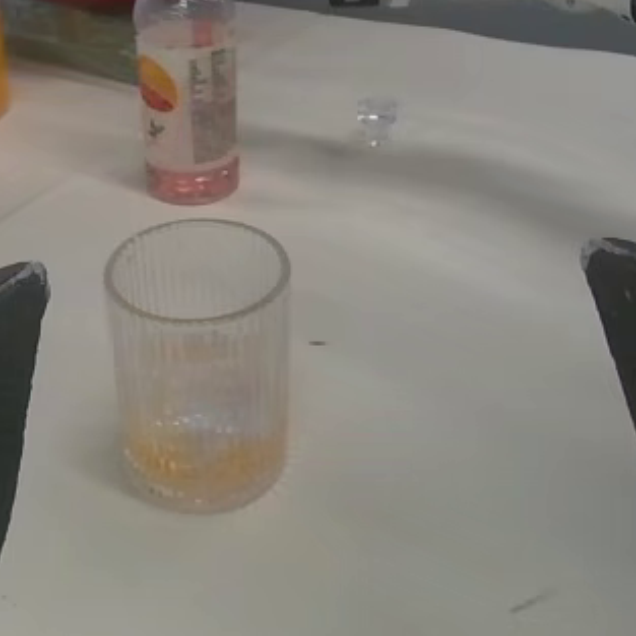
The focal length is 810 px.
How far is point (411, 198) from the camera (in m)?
0.523
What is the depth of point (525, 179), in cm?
53.6
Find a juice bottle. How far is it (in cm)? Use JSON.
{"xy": [183, 7], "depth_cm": 46.1}
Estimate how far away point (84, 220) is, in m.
0.509
